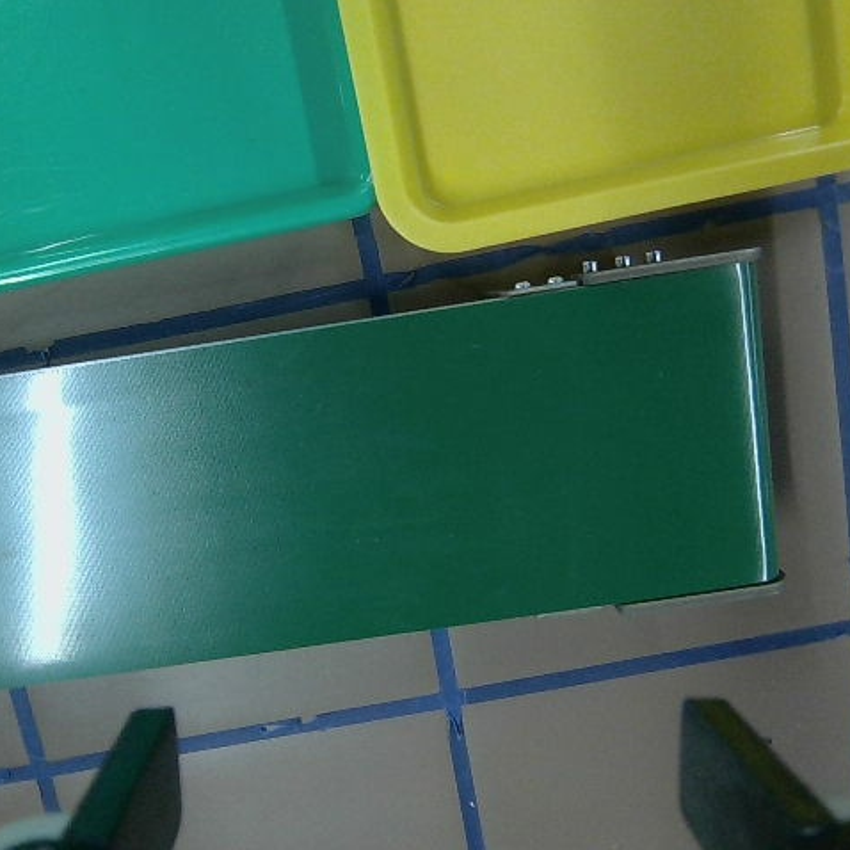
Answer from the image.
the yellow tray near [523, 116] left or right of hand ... Right
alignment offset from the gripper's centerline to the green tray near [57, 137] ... Left: 17 cm and up: 17 cm
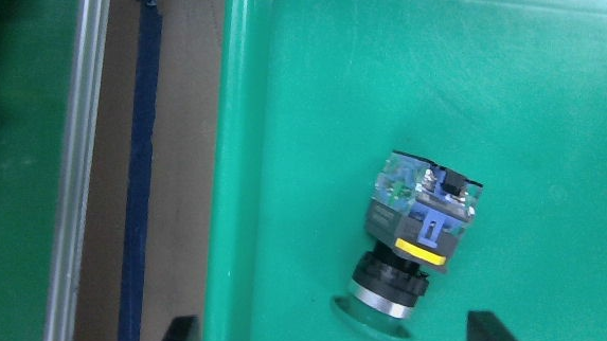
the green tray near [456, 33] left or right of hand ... Right
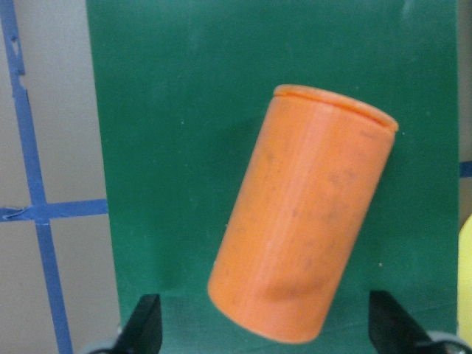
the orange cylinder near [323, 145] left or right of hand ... Right
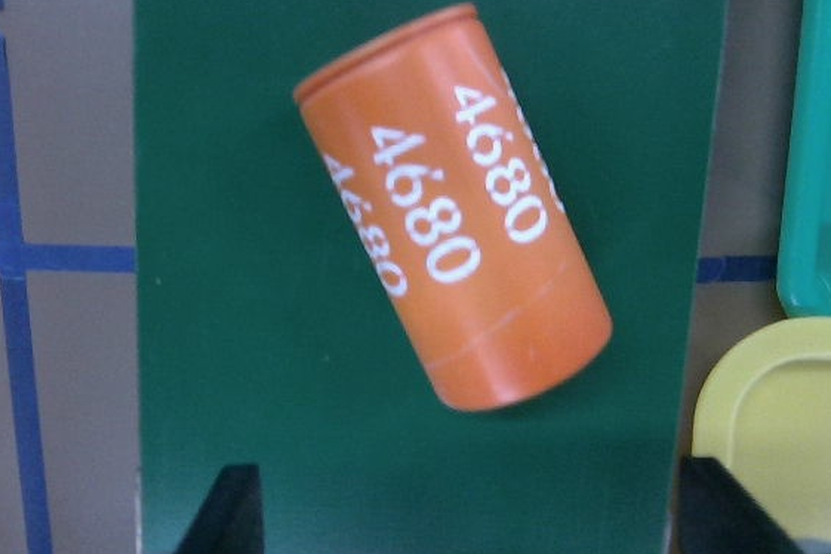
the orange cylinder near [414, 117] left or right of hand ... Left
